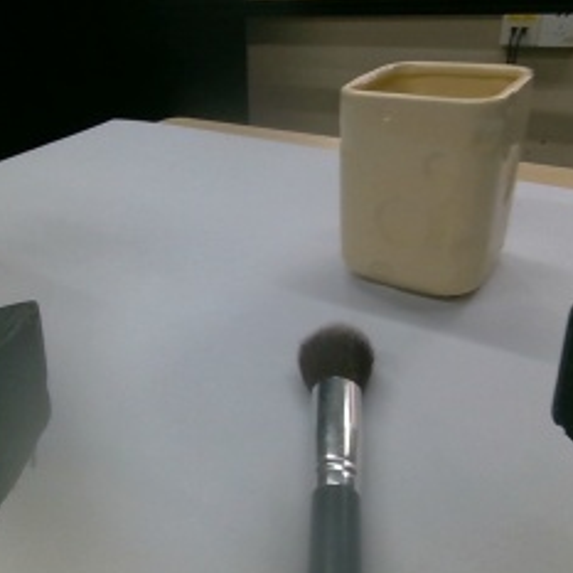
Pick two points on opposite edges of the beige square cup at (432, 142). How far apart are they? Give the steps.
True size ≈ 13.3 cm
Edges: (427, 293), (436, 62)
Apparent size = √((436 - 427)² + (293 - 62)²) = 231 px
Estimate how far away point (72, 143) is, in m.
0.625
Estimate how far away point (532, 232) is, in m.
0.349
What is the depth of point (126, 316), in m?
0.308
